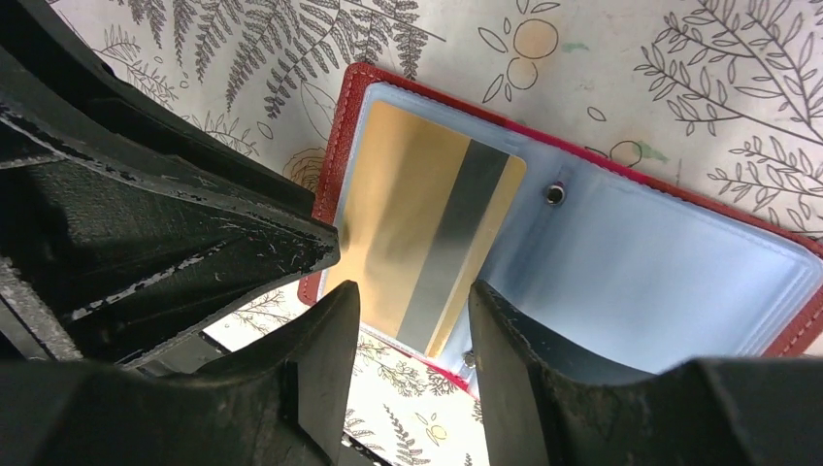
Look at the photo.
**Question:** In this photo, would you say the red cover seen at (x=364, y=75) is down or up from the tan credit card?
1. down
2. up
**Answer:** 2. up

**Question:** Is the tan credit card thinner than 2.3 centimeters across?
1. No
2. Yes
**Answer:** 1. No

